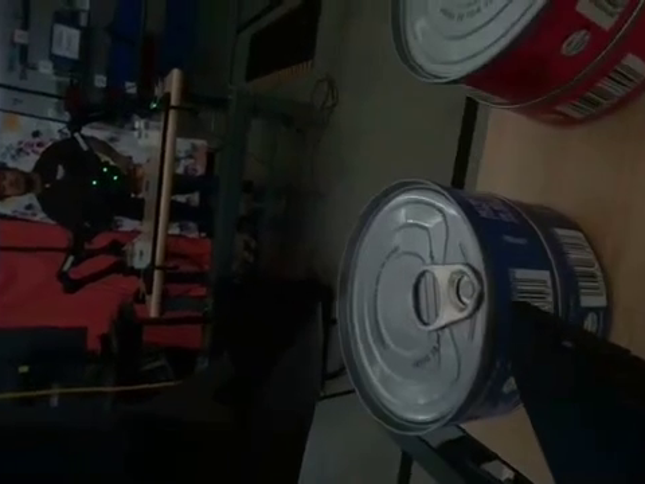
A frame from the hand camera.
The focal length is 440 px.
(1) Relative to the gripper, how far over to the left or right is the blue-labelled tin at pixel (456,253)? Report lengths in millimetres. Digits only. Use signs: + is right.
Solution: +11
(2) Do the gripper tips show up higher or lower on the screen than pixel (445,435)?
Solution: higher
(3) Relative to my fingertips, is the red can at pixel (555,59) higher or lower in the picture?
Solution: higher
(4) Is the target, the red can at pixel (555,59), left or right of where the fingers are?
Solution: right
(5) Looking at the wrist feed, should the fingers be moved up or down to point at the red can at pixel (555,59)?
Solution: up
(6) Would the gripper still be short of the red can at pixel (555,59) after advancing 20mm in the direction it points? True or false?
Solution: true
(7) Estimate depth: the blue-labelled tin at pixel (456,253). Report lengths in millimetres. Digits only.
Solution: 129
